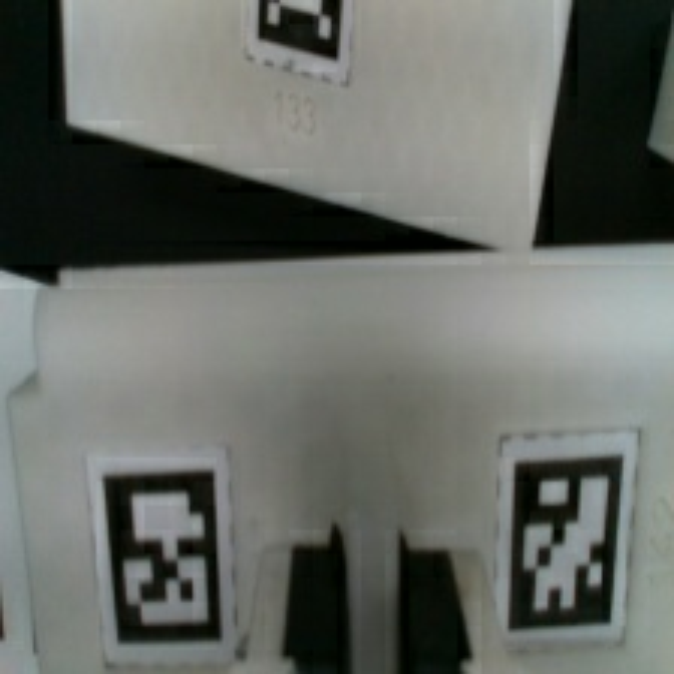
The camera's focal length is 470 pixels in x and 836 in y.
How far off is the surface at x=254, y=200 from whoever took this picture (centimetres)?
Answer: The depth of the surface at x=254, y=200 is 15.3 centimetres.
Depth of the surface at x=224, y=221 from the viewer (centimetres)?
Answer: The z-distance from the camera to the surface at x=224, y=221 is 15.5 centimetres.
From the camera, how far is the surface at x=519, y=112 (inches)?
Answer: Along the camera's viewing axis, the surface at x=519, y=112 is 4.3 inches out.
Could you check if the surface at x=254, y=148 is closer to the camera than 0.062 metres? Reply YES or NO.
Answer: NO
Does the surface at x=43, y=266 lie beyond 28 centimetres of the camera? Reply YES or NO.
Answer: NO
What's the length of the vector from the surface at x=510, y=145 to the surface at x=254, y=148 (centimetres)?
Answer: The distance of the surface at x=510, y=145 from the surface at x=254, y=148 is about 6.2 centimetres.
